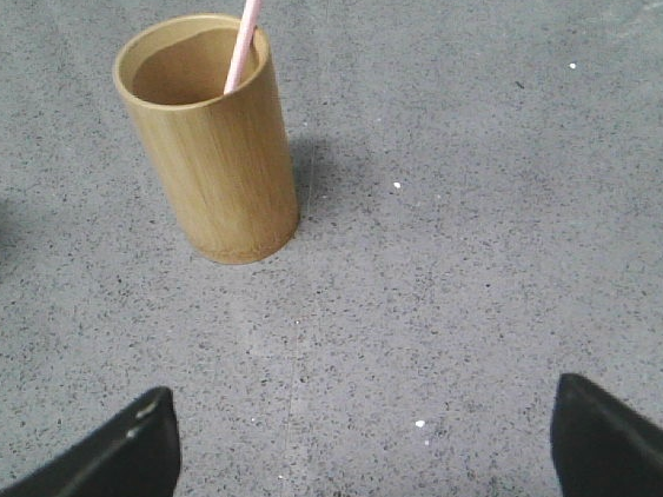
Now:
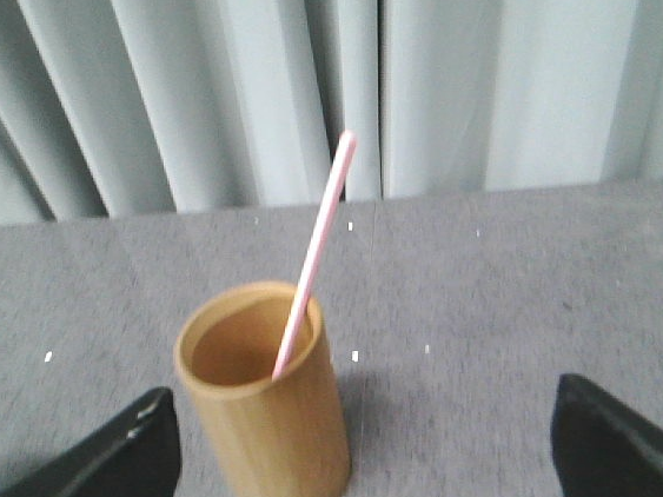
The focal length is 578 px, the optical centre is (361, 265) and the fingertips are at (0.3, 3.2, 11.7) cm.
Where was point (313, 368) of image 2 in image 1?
[260, 94]
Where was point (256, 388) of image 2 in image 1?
[200, 105]
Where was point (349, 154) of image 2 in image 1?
out of view
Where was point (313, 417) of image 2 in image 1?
[261, 149]
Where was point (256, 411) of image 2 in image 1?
[201, 132]
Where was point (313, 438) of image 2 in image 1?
[261, 172]
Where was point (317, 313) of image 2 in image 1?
[264, 44]
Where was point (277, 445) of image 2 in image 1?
[225, 172]
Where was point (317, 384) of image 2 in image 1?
[264, 115]
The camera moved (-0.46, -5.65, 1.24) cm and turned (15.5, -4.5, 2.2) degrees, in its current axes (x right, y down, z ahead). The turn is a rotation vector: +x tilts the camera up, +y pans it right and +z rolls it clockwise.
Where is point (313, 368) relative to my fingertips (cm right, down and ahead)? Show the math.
Same point in image 1: (260, 94)
Lens distortion: small
Without the rotation = (260, 94) rotated by (-15.5, 4.5, -2.2) degrees = (306, 259)
Disparity in y = 259 - 368 = -109 px
Pixels from centre = 259 - 265 = -6 px
Depth = (focal length · move down - pixels from centre · move ahead) / disparity = (578 · (-5.65) - (-6) · 1.24) / (-109) = (-3265.7 - (-7.44)) / (-109) = -3258.26 / (-109) = 29.9 cm
Right of the camera = (x - centre x) · depth / focal length = (313 - 361) · 29.9 / 578 = -2.5 cm
Down from the camera = (y - centre y) · depth / focal length = (368 - 265) · 29.9 / 578 = 5.3 cm
From the fingertips = (right, down, depth) - fingertips = (-2.5, 5.3, 29.9) - (0.3, 3.2, 11.7) = (-2.8, 2.1, 18.2) cm
Between the fingers? no
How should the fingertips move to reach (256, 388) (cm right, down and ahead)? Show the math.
Same point in image 1: (200, 105)
Lens distortion: small
Without the rotation = (200, 105) rotated by (-15.5, 4.5, -2.2) degrees = (250, 272)
Disparity in y = 272 - 388 = -116 px
Pixels from centre = 272 - 265 = 7 px
Depth = (focal length · move down - pixels from centre · move ahead) / disparity = (578 · (-5.65) - 7 · 1.24) / (-116) = (-3265.7 - 8.68) / (-116) = -3274.38 / (-116) = 28.2 cm
Right of the camera = (x - centre x) · depth / focal length = (256 - 361) · 28.2 / 578 = -5.1 cm
Down from the camera = (y - centre y) · depth / focal length = (388 - 265) · 28.2 / 578 = 6.0 cm
From the fingertips = (right, down, depth) - fingertips = (-5.1, 6.0, 28.2) - (0.3, 3.2, 11.7) = (-5.4, 2.8, 16.5) cm
Between the fingers? no
